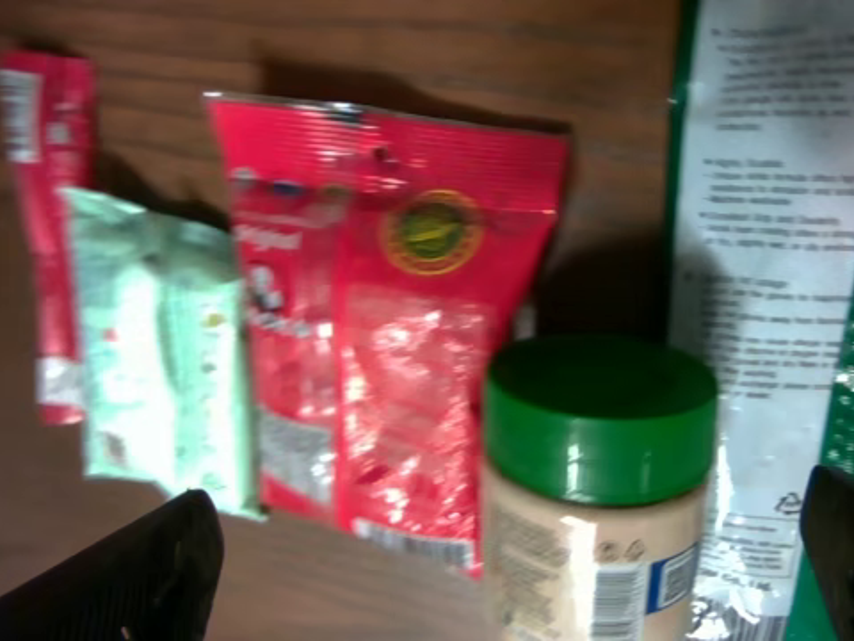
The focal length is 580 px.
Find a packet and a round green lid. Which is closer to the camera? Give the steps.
Packet: pixel (45, 82), depth ≈ 21.0 cm
Round green lid: pixel (598, 399), depth ≈ 14.7 cm
Compare the depths: 14.7 < 21.0
Answer: round green lid
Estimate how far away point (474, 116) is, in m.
0.185
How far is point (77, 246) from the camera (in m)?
0.211
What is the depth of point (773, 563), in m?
0.191
